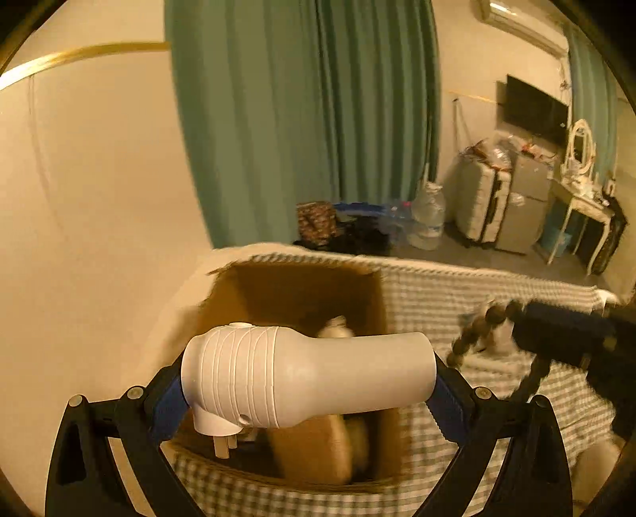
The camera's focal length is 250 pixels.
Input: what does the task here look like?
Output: moving a white plastic item into or out of a cardboard box
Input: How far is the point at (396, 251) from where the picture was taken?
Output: 1483mm
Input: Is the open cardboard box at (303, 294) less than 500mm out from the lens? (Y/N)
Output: Y
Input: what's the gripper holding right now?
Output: a white plastic cylindrical object with a ribbed end
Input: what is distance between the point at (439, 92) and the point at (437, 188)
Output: 781mm
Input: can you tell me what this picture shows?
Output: a gripper holds a white plastic object above an open cardboard box on a checkered bed, with green curtains, a tv and a small fridge in the room behind.
